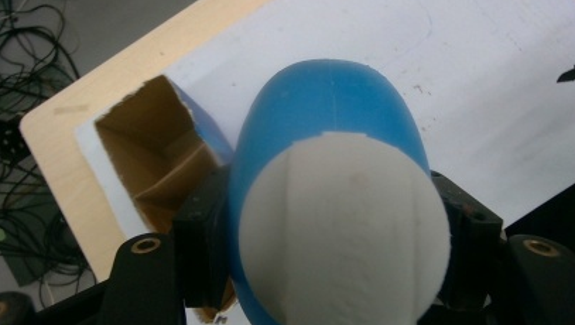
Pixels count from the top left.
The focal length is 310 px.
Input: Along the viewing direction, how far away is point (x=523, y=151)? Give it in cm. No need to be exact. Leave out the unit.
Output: 45
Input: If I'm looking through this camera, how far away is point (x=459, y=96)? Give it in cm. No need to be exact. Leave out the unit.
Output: 47
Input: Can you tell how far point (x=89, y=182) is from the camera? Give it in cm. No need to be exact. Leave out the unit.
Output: 51
